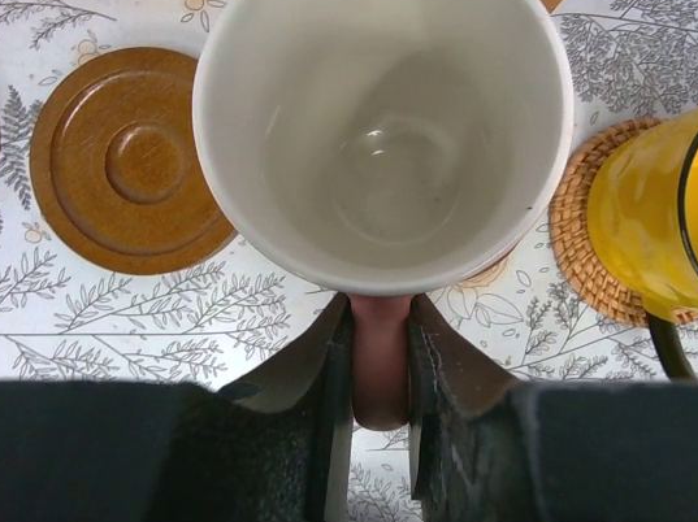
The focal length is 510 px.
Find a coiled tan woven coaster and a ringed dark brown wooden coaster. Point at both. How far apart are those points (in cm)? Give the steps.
Coiled tan woven coaster: at (594, 285), depth: about 25.4 cm
Ringed dark brown wooden coaster: at (121, 190), depth: about 24.5 cm
Offset in the image plane: about 23.7 cm
Depth offset = 25.4 - 24.5 = 0.9 cm
Straight-line distance = sqrt(offset in the image plane^2 + depth offset^2) = sqrt(23.7^2 + 0.9^2) = 23.7 cm
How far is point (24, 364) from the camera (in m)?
0.25
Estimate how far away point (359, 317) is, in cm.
12.5
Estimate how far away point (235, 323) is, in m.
0.25
